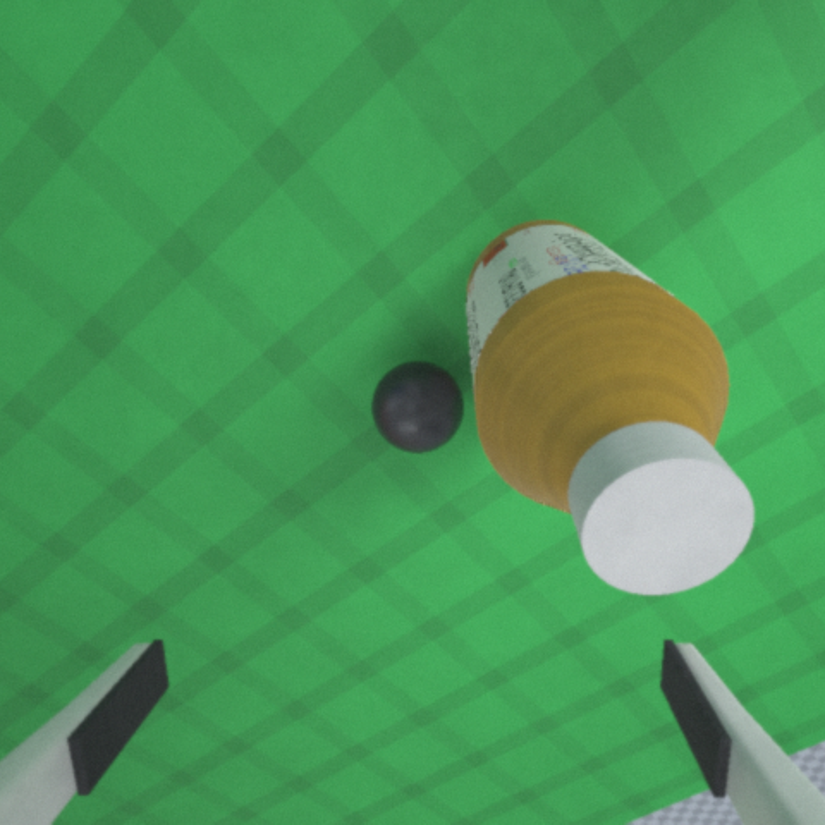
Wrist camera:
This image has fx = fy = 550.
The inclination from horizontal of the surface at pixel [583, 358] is 59°.
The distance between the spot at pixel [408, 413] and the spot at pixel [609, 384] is 118 millimetres.
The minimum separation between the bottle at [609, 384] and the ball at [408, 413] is 16 millimetres.
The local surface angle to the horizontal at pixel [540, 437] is 59°.
